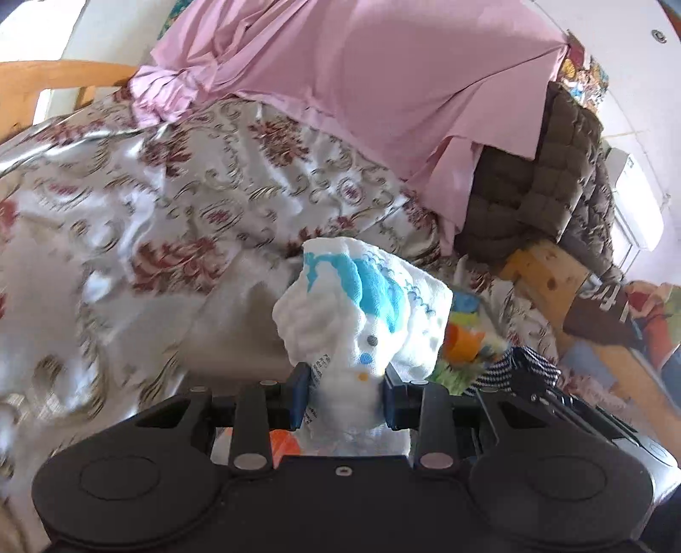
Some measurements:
patterned bedspread pixel = [128, 221]
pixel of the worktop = Not in the image
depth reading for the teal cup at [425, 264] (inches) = Not in frame
proximity winner the spot at pixel [145, 198] vs the spot at pixel [291, 67] = spot at pixel [145, 198]
